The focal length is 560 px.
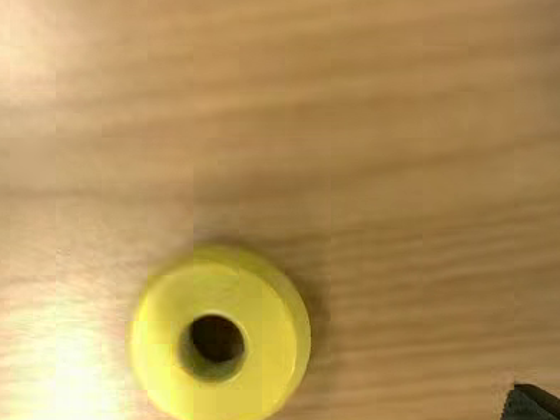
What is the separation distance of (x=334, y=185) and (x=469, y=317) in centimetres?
5.2

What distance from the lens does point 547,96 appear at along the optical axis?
15.7 cm

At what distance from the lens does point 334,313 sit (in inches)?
6.32

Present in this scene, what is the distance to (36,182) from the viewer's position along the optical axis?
0.163m

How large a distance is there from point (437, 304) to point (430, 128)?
0.049 m

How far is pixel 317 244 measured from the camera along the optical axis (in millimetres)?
160

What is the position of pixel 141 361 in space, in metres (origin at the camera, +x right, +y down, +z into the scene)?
(-0.036, 0.039, 0.141)

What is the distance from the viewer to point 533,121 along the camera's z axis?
15.7 cm

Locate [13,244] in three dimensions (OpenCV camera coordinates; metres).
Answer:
(-0.082, 0.011, 0.164)

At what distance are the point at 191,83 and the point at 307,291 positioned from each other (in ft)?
0.226

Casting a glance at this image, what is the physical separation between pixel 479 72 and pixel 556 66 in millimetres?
20

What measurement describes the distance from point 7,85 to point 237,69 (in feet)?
0.232

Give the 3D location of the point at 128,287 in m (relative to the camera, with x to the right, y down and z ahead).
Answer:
(-0.045, 0.023, 0.163)

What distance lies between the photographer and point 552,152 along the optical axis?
15.7cm

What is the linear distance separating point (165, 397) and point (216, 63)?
0.094 metres

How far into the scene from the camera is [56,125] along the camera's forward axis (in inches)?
6.40

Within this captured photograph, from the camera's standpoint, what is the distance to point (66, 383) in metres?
0.164

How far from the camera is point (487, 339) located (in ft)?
0.522
